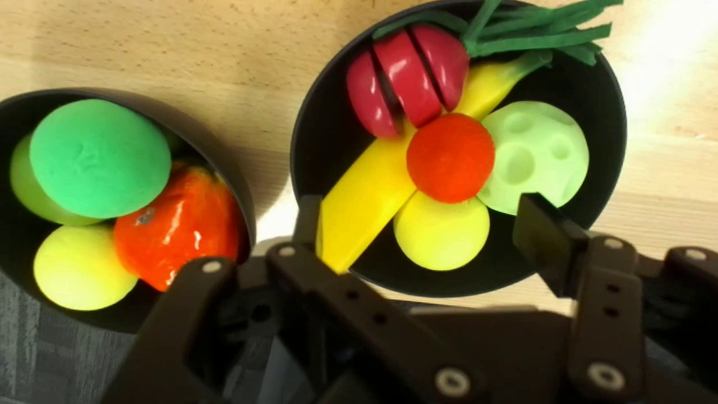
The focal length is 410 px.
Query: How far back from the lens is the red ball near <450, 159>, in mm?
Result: approximately 202 mm
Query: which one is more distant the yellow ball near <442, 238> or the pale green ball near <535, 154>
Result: the yellow ball
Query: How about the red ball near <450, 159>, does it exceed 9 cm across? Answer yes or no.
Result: no
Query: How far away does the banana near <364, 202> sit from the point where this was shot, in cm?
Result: approximately 23.1 cm
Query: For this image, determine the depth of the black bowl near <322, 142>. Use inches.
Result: approximately 9.6 in
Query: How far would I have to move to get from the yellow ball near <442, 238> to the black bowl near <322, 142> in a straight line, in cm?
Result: approximately 9.4 cm
